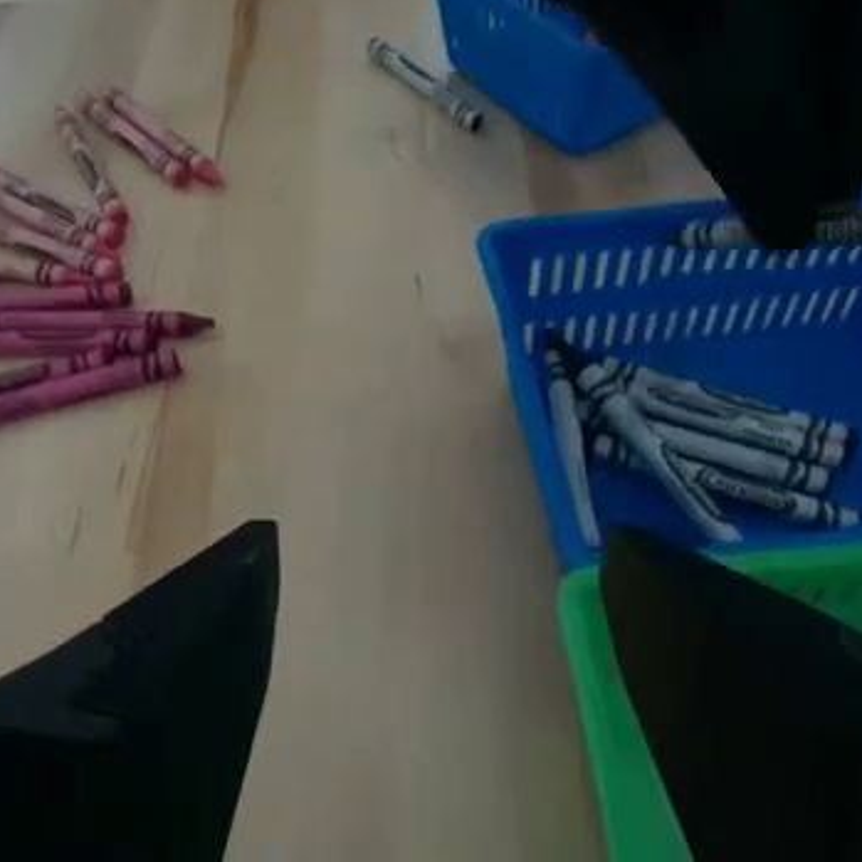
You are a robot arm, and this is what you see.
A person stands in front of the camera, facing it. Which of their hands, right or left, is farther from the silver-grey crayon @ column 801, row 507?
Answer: right
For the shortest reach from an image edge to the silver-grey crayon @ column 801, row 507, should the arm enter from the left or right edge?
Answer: right
